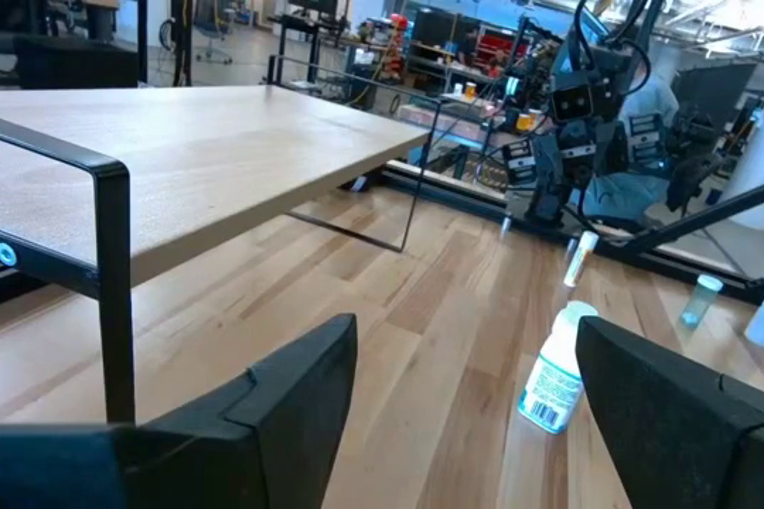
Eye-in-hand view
To touch the white bottle near [552, 390], the robot must shift its gripper 7.4 centimetres to the right, 14.8 centimetres down and 18.2 centimetres forward.
